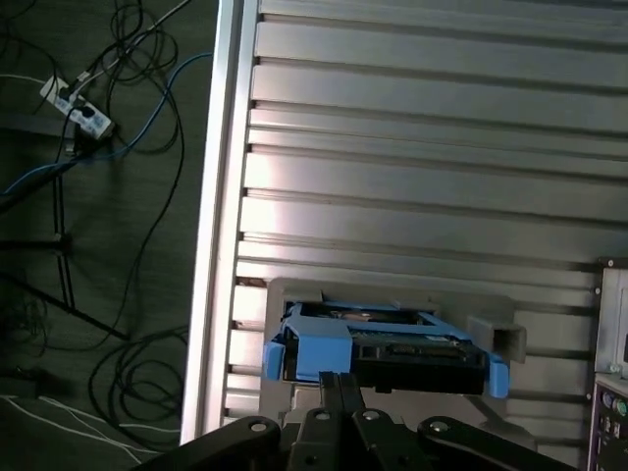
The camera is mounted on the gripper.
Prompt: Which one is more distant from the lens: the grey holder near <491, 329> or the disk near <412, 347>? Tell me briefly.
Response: The grey holder, it's more distant.

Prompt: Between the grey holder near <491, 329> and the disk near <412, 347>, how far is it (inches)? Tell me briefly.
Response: Best guess: 5.5 inches.

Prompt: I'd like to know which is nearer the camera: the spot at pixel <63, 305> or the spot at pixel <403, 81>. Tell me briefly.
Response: The spot at pixel <403, 81>, it seems.

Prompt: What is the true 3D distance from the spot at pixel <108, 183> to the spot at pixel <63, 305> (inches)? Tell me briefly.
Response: 15.2 inches or so.

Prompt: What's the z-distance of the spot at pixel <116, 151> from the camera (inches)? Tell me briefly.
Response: That's 46.7 inches.

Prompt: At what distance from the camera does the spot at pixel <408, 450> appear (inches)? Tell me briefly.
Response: 3.6 inches or so.

